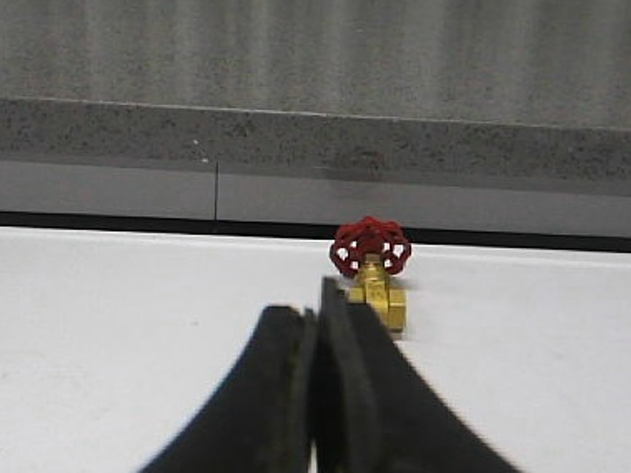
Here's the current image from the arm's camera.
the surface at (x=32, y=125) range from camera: 22 inches.
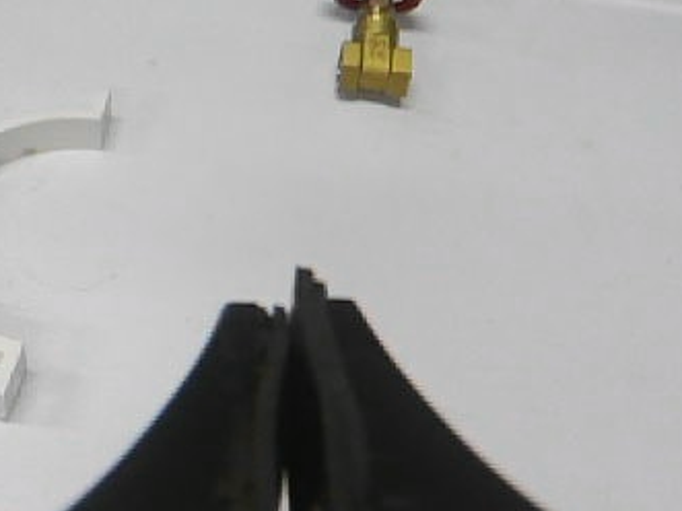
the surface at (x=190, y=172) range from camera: 17 inches.
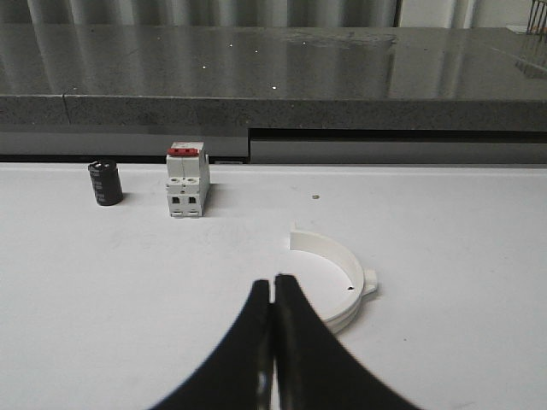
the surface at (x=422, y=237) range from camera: 17 inches.
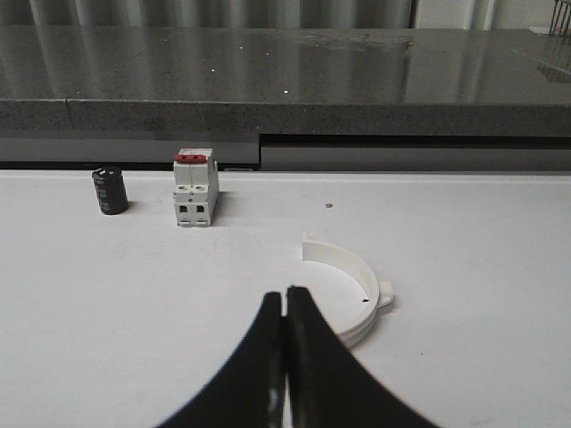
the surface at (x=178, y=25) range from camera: 41 inches.
